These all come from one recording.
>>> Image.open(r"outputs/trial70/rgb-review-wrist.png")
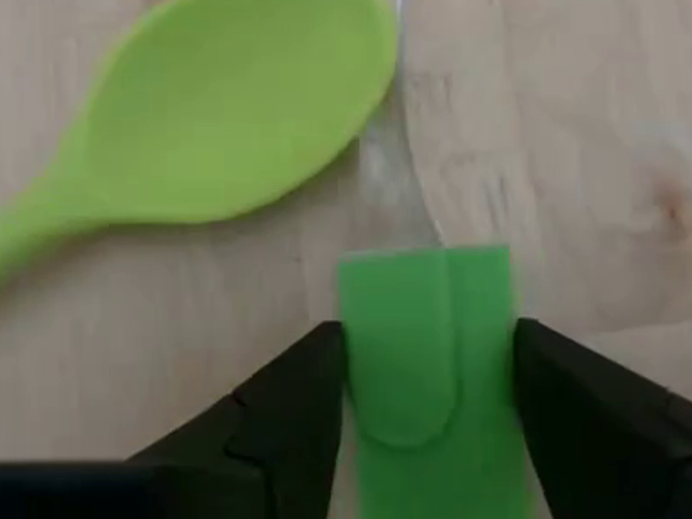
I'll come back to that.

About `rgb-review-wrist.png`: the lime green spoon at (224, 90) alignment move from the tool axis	left 3.8 centimetres, then up 4.5 centimetres
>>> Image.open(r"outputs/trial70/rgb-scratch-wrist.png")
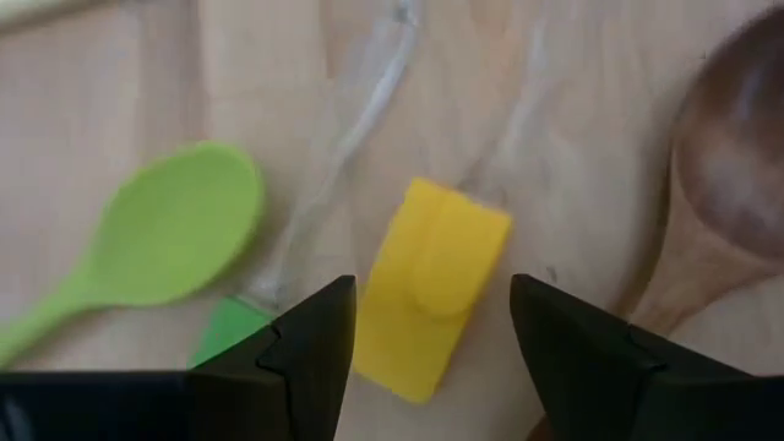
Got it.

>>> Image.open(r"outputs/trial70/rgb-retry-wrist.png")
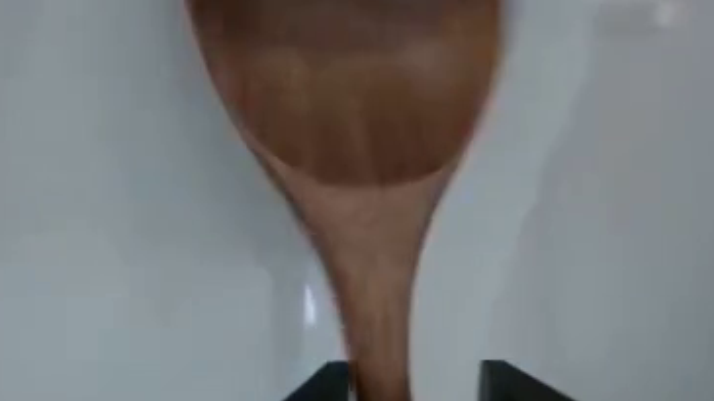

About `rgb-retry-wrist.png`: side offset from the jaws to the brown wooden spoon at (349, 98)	left 1.1 centimetres
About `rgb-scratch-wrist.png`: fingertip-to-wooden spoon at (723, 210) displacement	right 7.0 centimetres, then up 2.5 centimetres, then back 0.4 centimetres
